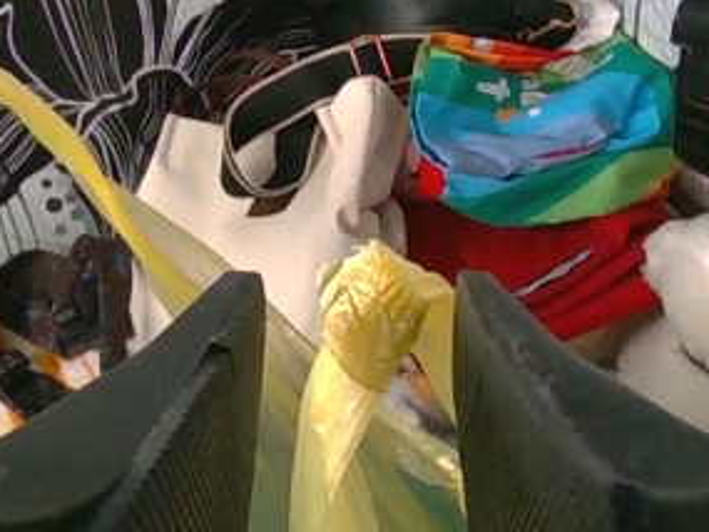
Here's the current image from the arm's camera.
In terms of distance to the camera, between point (x=70, y=443) and point (x=501, y=234) the larger belongs to point (x=501, y=234).
In terms of distance to the camera, between point (x=608, y=237) and point (x=202, y=93) the larger belongs to point (x=202, y=93).
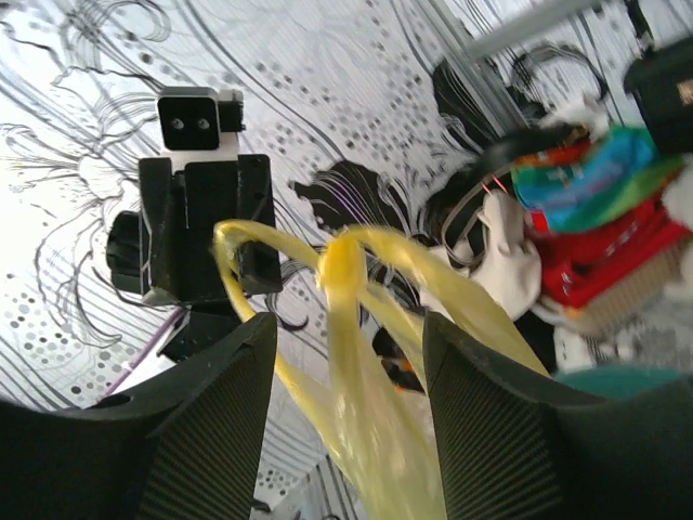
In terms of distance to the camera, between point (x=393, y=225) and point (x=247, y=368) the larger belongs to point (x=393, y=225).
In terms of distance to the camera, between point (x=317, y=498) and point (x=138, y=62) the larger belongs to point (x=317, y=498).
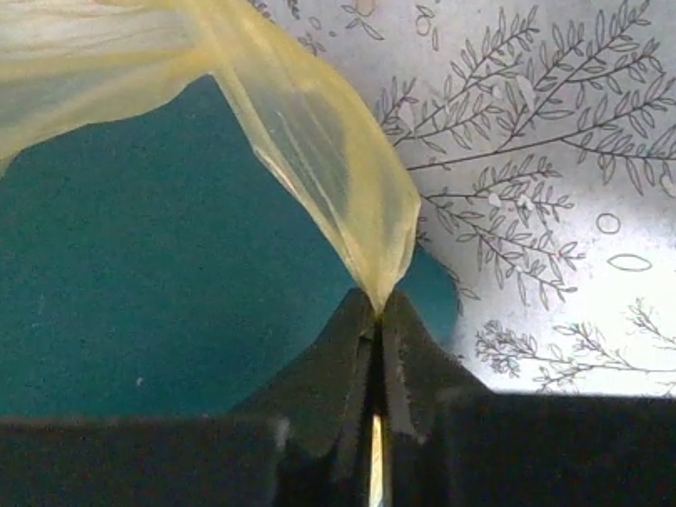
In terms of distance to the camera, between point (x=231, y=459) and point (x=496, y=34) the larger belongs to point (x=496, y=34).
In terms of distance to the camera, between point (x=386, y=387) and point (x=508, y=371) the larger belongs to point (x=508, y=371).
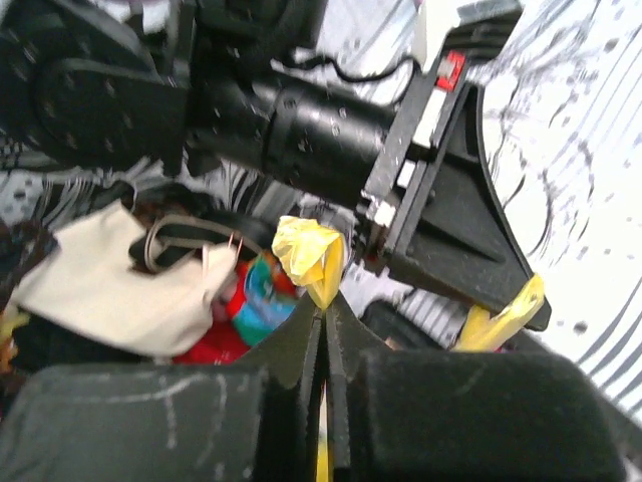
In terms of distance to the camera, between point (x=62, y=341) and point (x=356, y=284) the larger belongs to point (x=356, y=284).
In terms of distance to the camera, between point (x=545, y=155) and point (x=244, y=221) the larger belongs to point (x=244, y=221).
